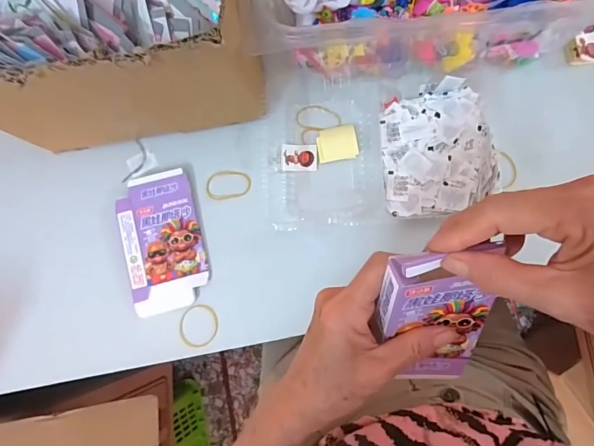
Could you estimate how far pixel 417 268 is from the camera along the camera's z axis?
0.708 ft

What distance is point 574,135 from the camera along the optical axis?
1.444 feet

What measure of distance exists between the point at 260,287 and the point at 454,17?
0.352m

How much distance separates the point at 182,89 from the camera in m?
0.373

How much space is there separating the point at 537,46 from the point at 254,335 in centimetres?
43.1

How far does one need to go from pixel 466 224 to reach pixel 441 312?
7.1 cm

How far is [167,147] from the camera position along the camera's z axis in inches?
18.94

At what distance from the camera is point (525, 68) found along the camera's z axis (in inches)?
16.67

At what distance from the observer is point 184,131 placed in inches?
18.82

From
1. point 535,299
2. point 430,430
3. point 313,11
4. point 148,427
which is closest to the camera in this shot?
point 535,299

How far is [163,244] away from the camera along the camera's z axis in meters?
0.453

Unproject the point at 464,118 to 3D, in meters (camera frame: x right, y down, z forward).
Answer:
(0.173, -0.107, 0.394)

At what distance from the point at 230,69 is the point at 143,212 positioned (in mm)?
194

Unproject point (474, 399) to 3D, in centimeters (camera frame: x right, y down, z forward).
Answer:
(16.2, 16.1, 34.8)

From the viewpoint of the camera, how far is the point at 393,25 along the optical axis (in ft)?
1.341

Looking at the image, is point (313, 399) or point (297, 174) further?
point (297, 174)

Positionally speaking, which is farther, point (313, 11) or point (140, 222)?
point (140, 222)

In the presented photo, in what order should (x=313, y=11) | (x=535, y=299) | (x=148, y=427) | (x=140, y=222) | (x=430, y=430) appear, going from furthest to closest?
(x=148, y=427) > (x=140, y=222) > (x=313, y=11) > (x=430, y=430) > (x=535, y=299)

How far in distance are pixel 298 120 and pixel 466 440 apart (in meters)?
0.354

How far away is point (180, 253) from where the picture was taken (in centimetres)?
45.0

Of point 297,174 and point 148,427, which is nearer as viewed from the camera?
point 297,174

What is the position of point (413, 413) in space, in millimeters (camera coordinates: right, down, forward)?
(97, 159, 323)

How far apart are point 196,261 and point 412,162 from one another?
25.9 centimetres
